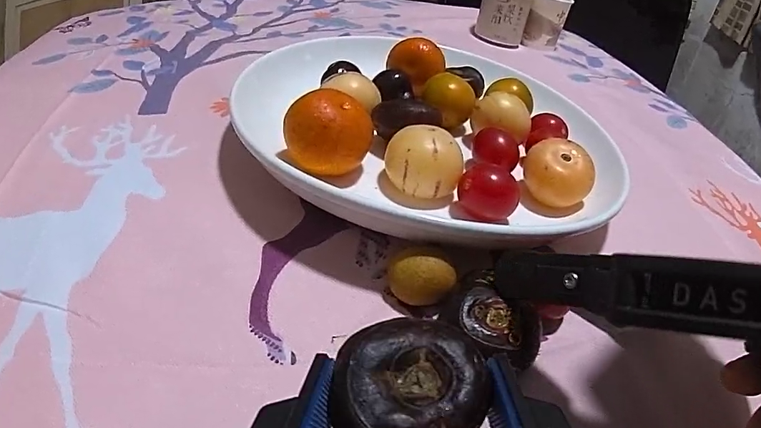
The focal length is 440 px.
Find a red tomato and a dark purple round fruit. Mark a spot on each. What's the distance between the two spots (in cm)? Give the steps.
Red tomato: at (488, 192), depth ≈ 21.1 cm
Dark purple round fruit: at (393, 85), depth ≈ 27.7 cm
Difference in the image plane ≈ 9.6 cm
Depth difference = 27.7 - 21.1 = 6.6 cm
Distance = √(difference in the image plane² + depth difference²) = √(9.6² + 6.6²) = 11.6 cm
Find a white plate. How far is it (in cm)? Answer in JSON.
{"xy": [266, 89], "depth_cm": 26.4}
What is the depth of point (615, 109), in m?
0.439
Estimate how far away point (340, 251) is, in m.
0.207
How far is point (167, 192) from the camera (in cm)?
21.3
